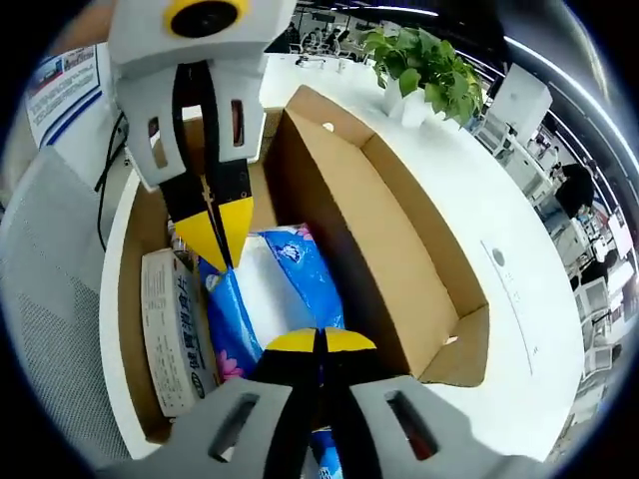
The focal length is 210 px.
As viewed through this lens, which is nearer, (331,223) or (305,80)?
(331,223)

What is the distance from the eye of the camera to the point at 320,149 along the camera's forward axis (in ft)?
0.65

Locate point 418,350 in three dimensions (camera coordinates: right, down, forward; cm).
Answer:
(5.9, 6.9, 10.3)

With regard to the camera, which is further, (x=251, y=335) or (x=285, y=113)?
(x=285, y=113)

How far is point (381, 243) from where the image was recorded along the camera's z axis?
0.497 ft

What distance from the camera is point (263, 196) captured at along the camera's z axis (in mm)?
247

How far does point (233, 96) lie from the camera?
0.09m

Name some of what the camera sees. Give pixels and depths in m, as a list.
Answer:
- blue pack [270,294]: 0.134 m

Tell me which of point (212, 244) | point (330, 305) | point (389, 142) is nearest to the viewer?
point (212, 244)

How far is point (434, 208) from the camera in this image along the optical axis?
0.23 metres

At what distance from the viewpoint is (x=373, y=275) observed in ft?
0.38

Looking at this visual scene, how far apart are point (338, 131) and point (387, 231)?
0.19m

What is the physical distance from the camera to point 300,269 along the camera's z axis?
0.14 meters

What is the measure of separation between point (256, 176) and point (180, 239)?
0.13 meters

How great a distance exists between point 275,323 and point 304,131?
18.6cm

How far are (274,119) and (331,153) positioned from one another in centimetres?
9.1

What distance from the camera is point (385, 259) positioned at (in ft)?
0.46

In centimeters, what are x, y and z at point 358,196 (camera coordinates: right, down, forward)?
(3.4, -3.6, 18.4)
